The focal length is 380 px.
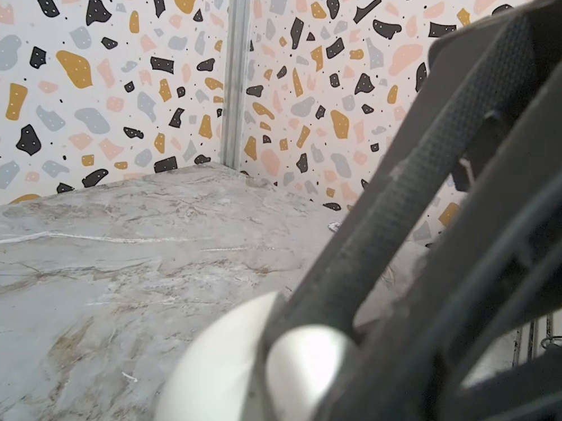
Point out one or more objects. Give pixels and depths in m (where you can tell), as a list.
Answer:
- earbud (309,364): 0.058 m
- case (209,412)

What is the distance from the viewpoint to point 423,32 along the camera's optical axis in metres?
0.669

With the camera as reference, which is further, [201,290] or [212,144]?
[212,144]

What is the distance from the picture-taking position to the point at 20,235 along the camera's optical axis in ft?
1.829

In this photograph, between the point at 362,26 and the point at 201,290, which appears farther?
the point at 362,26

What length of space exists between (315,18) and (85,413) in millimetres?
727

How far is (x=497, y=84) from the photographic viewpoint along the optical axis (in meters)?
0.072

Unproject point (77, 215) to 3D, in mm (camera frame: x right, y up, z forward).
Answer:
(-296, -7, 622)

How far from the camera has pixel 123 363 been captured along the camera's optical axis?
37.7cm

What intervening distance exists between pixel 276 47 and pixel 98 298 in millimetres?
612

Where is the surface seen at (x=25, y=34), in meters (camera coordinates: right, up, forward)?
(-0.355, 0.235, 0.601)

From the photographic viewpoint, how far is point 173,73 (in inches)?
31.53

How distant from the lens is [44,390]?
34.8 centimetres

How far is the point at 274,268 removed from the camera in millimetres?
545

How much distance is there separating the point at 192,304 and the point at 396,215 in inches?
16.79

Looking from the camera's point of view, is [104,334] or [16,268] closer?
[104,334]

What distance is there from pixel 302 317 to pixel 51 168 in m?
0.732

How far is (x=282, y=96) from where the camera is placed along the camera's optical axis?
0.870 meters
